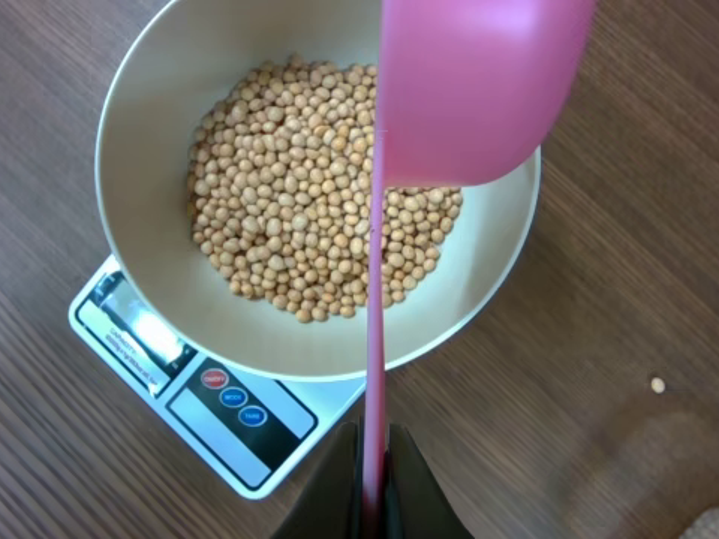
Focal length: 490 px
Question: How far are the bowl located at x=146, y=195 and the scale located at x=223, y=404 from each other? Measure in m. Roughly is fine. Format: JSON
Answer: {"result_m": 0.12}

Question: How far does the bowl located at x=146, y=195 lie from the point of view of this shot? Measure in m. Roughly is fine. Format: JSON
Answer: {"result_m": 0.21}

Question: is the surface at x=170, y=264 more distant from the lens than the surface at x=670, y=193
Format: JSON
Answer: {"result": false}

